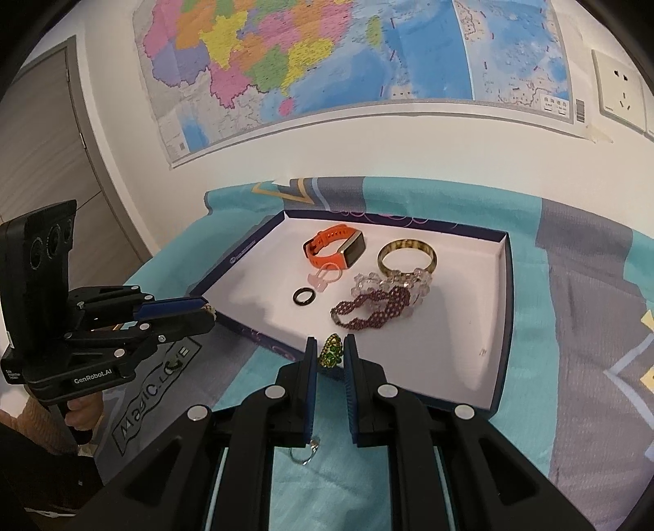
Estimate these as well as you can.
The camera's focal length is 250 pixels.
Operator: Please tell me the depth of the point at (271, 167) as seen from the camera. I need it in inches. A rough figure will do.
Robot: Approximately 17 in.
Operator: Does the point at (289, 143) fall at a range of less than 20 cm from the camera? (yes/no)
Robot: No.
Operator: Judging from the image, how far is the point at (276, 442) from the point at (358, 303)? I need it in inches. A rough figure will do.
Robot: Approximately 6 in.
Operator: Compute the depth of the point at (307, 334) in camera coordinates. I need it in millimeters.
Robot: Approximately 214 mm.
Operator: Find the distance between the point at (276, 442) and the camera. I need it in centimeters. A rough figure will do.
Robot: Approximately 7 cm.
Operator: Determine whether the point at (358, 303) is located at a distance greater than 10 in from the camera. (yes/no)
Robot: No.
